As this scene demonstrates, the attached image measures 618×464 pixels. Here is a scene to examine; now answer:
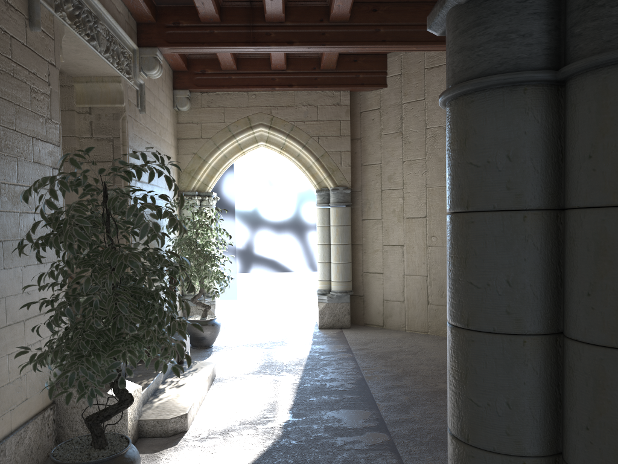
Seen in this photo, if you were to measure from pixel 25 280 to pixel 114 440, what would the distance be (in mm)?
975

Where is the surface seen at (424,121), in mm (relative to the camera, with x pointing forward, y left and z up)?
(6127, -1325, 1548)

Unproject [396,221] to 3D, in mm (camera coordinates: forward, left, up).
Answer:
(6451, -1060, 428)

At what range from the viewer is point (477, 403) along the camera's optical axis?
105cm

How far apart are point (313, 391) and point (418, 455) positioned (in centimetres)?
133

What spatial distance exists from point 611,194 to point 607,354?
0.26 meters

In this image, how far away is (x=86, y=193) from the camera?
88.2 inches

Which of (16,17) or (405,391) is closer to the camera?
(16,17)

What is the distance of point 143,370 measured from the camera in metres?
4.06

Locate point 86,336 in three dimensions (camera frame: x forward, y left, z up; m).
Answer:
(2.09, 0.87, -0.31)

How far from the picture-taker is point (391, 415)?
141 inches

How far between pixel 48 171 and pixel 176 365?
147 centimetres

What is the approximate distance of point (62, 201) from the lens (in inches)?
127

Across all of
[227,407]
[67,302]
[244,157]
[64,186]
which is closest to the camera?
[64,186]

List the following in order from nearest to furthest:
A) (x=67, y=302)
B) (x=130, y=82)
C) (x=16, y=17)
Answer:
(x=67, y=302), (x=16, y=17), (x=130, y=82)

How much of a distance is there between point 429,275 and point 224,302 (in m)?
4.22

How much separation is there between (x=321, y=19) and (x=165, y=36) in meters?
1.43

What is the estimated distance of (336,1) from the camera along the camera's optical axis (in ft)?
14.7

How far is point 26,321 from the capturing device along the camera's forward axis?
9.02 ft

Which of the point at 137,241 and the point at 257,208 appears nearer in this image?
the point at 137,241

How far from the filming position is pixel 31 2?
9.31 ft

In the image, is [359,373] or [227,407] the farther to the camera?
[359,373]

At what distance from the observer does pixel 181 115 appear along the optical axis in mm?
6515
